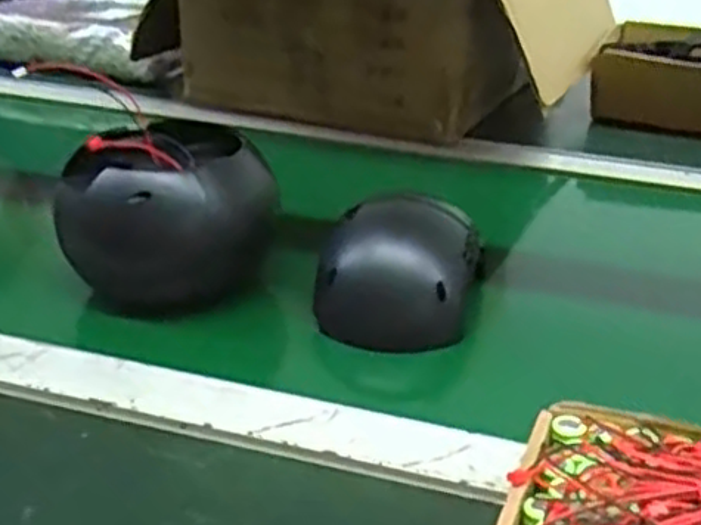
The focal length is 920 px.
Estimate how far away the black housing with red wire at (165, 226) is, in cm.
58.0
